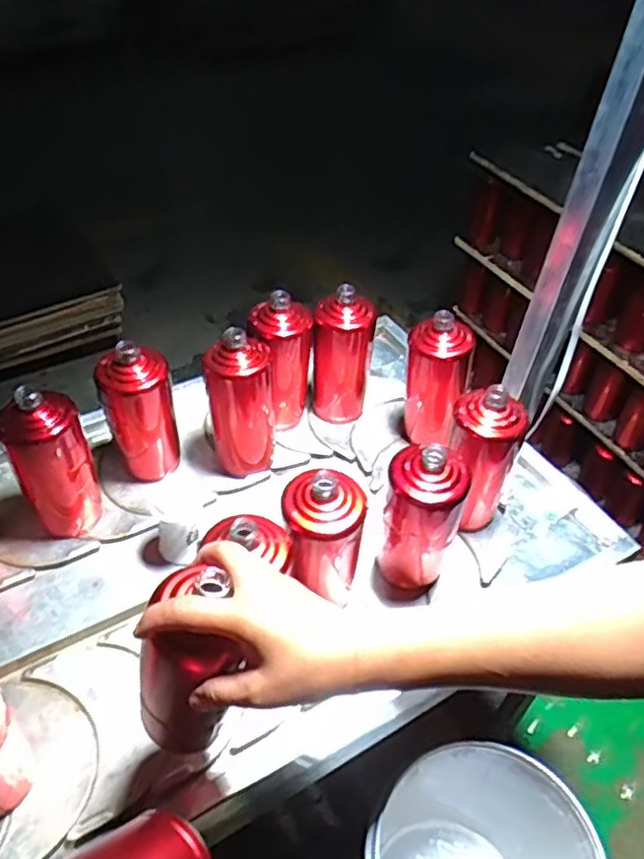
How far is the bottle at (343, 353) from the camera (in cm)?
90.1
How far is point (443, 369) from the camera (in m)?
0.85
